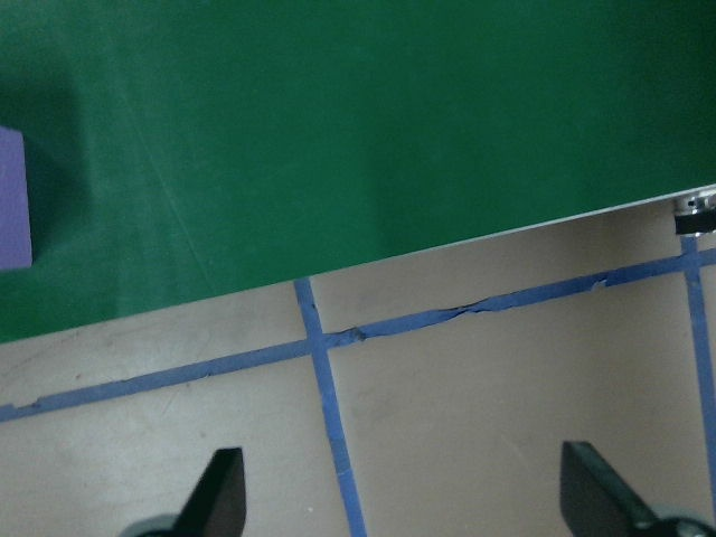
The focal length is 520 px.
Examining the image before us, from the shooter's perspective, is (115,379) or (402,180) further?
(115,379)

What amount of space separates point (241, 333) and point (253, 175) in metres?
0.119

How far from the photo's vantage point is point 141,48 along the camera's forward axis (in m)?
0.231

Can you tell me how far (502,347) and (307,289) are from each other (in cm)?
12.9

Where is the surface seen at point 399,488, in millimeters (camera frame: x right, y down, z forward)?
(24, 143, 335)

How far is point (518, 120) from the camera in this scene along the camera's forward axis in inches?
9.51

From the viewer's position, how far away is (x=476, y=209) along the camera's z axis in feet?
0.803

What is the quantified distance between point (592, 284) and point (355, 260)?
16.9 centimetres

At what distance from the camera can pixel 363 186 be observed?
0.792 ft

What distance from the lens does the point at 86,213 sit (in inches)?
9.41

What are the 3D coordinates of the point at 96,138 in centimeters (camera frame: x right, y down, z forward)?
(-12.1, -5.9, 23.6)

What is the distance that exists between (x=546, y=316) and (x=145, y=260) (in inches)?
9.25

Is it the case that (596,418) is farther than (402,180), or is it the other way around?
(596,418)

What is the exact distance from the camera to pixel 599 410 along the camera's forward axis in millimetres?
334

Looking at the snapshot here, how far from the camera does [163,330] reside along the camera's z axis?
1.044 feet

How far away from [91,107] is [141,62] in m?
0.031

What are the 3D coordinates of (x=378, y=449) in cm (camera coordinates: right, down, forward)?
(1.0, 11.6, 33.2)

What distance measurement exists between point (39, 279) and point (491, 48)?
0.771ft

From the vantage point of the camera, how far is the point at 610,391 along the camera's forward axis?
33.3 cm

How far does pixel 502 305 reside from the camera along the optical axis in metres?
0.324
